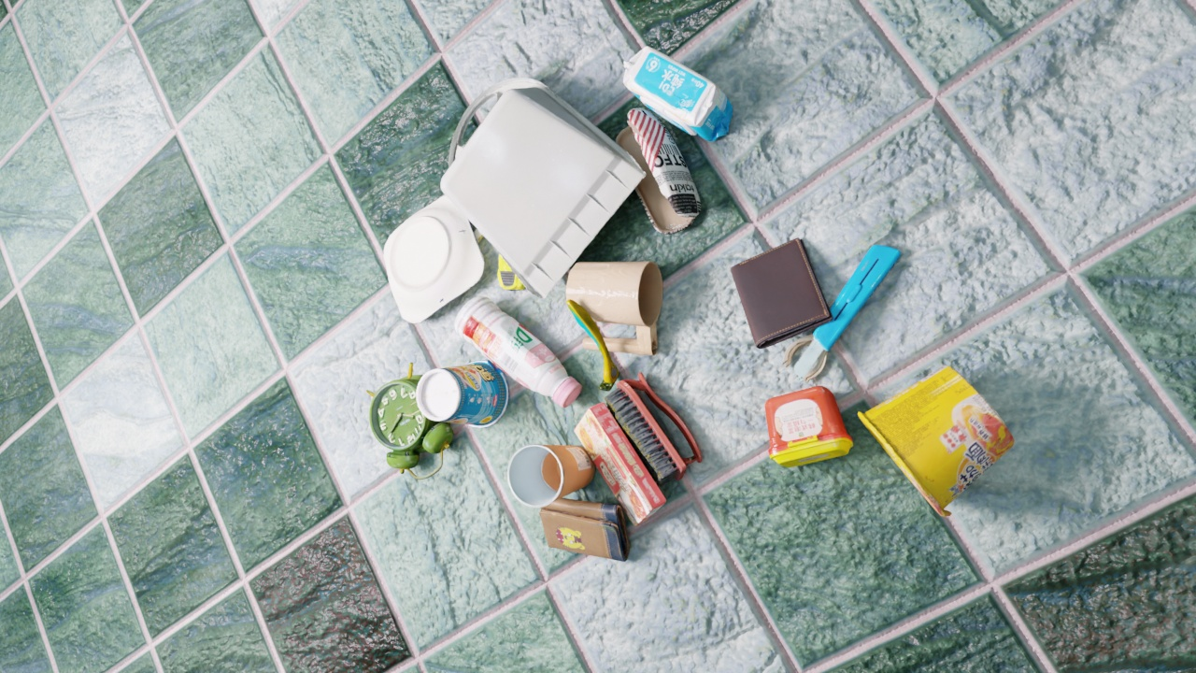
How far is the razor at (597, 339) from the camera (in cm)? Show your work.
Opposite edges: (572, 300), (608, 390)
Real size across the line of sight ≈ 12.5 cm
Size in pixels = √((608 − 572)² + (390 − 300)²) = 97 px
Focal length ≈ 860 px
Distance = focal length × real size ÷ size in pixels = 860 × 12.5 ÷ 97 = 110.8 cm
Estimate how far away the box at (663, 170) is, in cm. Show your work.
Opposite edges: (630, 109), (685, 228)
Real size across the line of sight ≈ 17.0 cm
Size in pixels = √((685 − 630)² + (228 − 109)²) = 131 px
Distance = focal length × real size ÷ size in pixels = 860 × 17.0 ÷ 131 = 111.6 cm
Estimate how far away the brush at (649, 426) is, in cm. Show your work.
Opposite edges: (616, 381), (682, 477)
Real size across the line of sight ≈ 14.9 cm
Size in pixels = √((682 − 616)² + (477 − 381)²) = 116 px
Distance = focal length × real size ÷ size in pixels = 860 × 14.9 ÷ 116 = 110.5 cm
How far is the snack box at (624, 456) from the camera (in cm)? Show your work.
Opposite edges: (586, 411), (651, 512)
Real size across the line of sight ≈ 15.6 cm
Size in pixels = √((651 − 586)² + (512 − 411)²) = 120 px
Distance = focal length × real size ÷ size in pixels = 860 × 15.6 ÷ 120 = 111.8 cm
